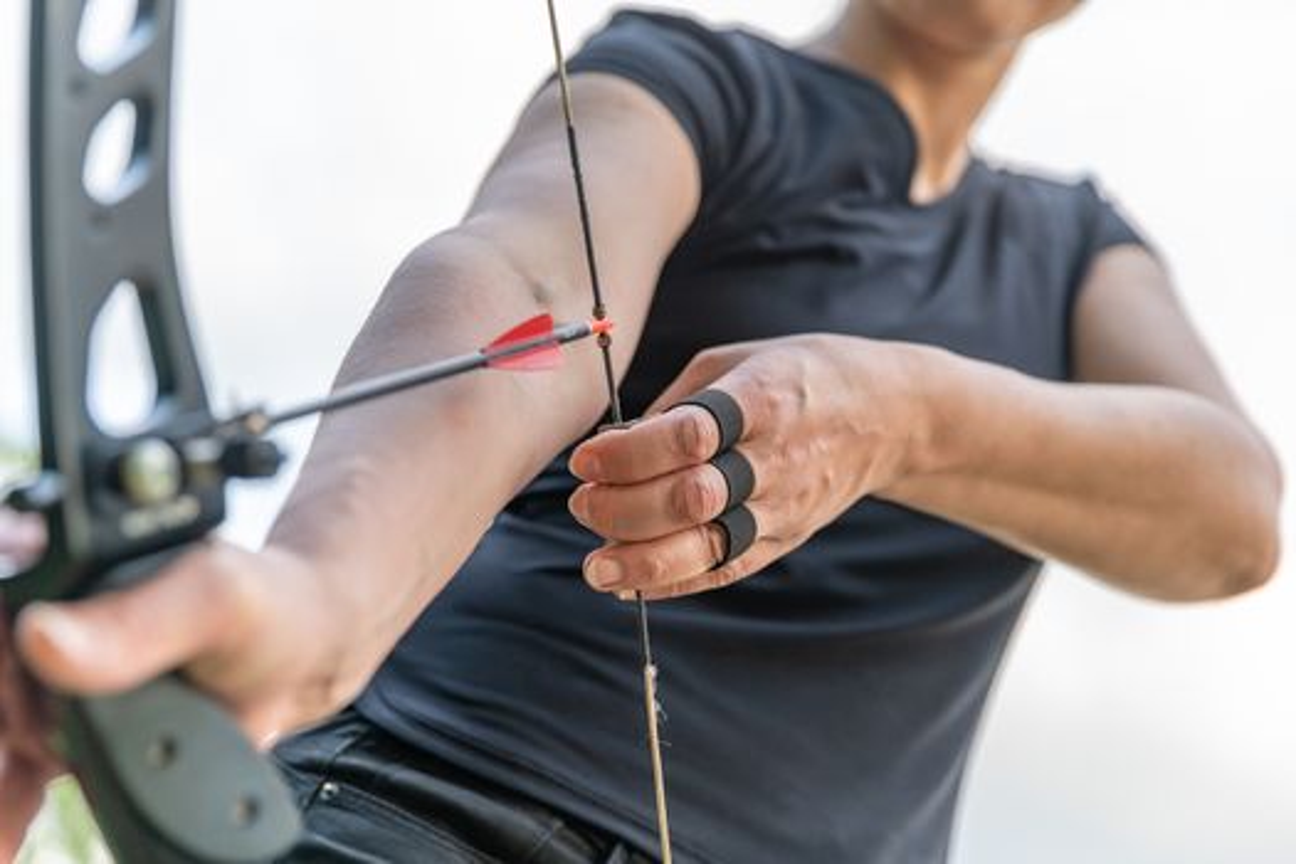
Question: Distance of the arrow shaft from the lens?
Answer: Roughly 4.2 feet.

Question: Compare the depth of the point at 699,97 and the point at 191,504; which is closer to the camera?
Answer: The closer one is the point at 191,504.

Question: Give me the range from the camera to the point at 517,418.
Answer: The point at 517,418 sits about 4.8 feet away.

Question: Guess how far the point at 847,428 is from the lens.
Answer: It's about 5.1 feet away.

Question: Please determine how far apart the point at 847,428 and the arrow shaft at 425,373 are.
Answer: It's about 1.2 feet.

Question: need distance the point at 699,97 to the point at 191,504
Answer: Straight line: 2.2 feet.

